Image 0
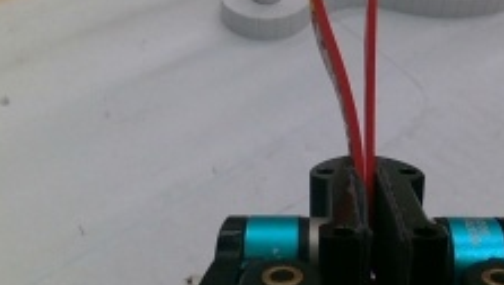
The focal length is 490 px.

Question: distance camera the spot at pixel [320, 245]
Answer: about 80mm

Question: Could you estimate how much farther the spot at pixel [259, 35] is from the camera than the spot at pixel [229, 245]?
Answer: about 220mm

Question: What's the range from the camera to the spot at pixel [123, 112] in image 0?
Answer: about 274mm

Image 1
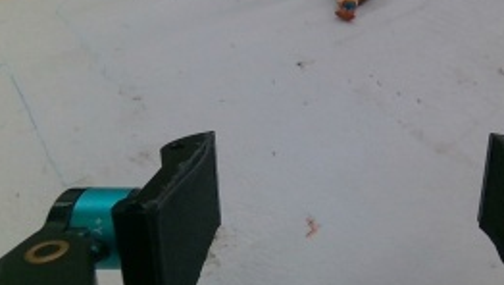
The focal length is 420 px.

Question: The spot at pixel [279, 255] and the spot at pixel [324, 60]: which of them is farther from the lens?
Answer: the spot at pixel [324, 60]

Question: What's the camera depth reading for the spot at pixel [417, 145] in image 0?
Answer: about 246mm

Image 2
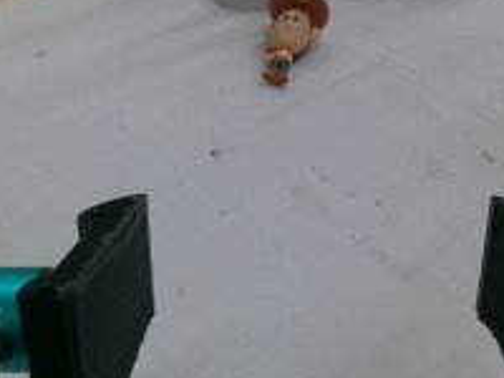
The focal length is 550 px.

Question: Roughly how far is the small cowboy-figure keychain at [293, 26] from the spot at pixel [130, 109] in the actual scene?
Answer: about 115mm

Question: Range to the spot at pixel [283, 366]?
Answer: about 203mm

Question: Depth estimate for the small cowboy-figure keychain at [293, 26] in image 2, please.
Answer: about 346mm

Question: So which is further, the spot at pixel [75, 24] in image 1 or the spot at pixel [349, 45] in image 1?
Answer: the spot at pixel [75, 24] in image 1

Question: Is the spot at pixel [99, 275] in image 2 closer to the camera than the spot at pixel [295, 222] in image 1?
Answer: yes

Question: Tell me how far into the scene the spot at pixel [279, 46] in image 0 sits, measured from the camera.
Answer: about 303mm

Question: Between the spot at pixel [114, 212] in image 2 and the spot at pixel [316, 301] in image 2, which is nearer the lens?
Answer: the spot at pixel [114, 212] in image 2

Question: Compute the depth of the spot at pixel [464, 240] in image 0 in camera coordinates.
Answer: about 78mm

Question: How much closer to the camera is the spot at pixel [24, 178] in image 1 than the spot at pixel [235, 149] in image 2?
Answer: 46mm

